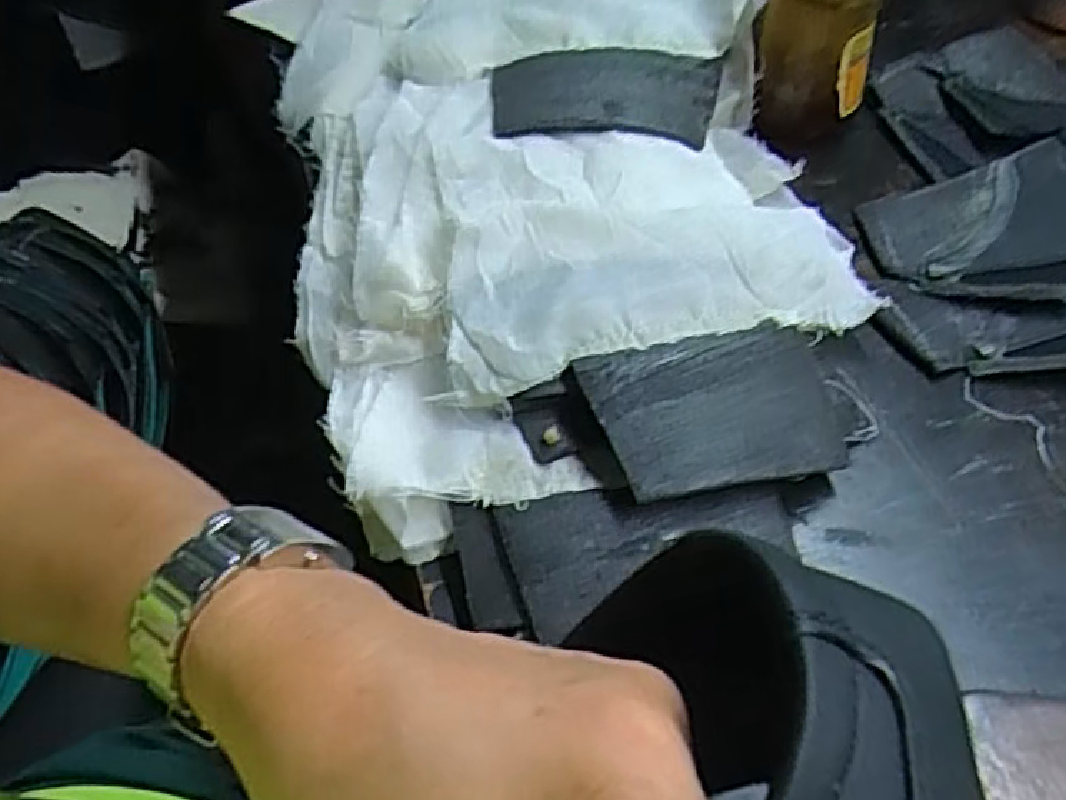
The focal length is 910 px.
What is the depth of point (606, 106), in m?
0.444
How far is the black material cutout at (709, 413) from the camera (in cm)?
34.9
